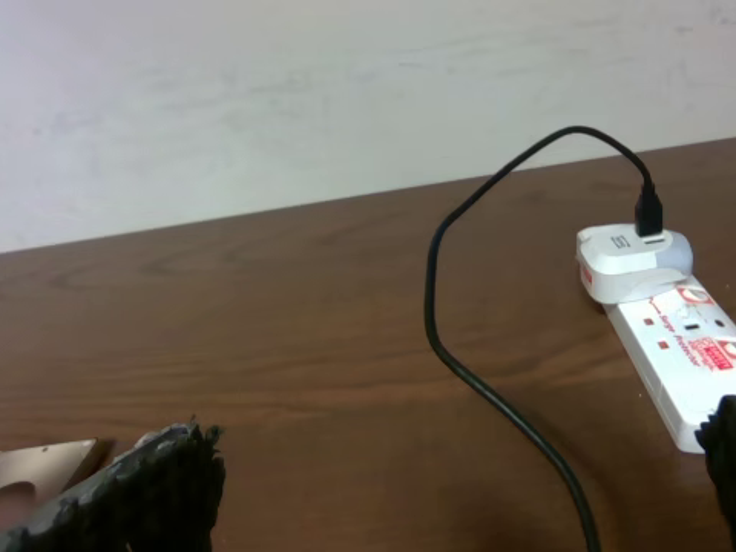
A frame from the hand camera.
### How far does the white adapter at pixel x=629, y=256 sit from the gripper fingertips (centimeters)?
25.8

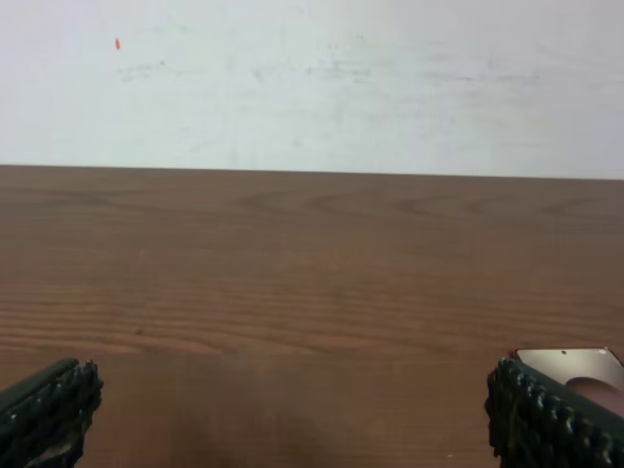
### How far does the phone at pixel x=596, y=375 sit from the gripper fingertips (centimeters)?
30.9

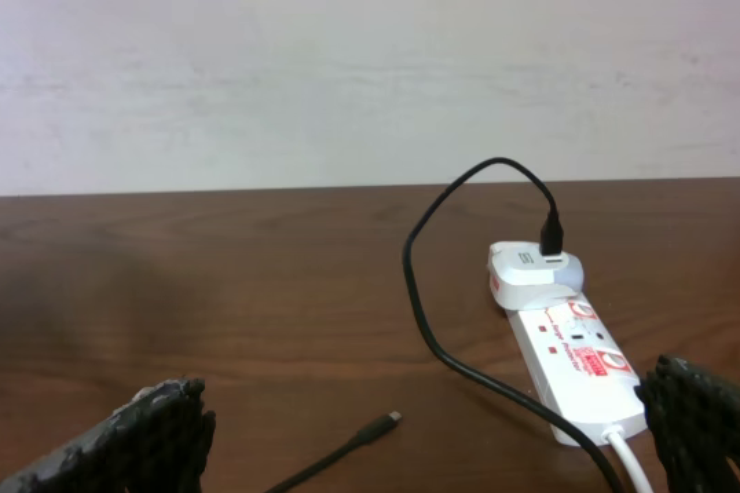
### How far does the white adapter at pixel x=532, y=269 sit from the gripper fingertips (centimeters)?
27.4

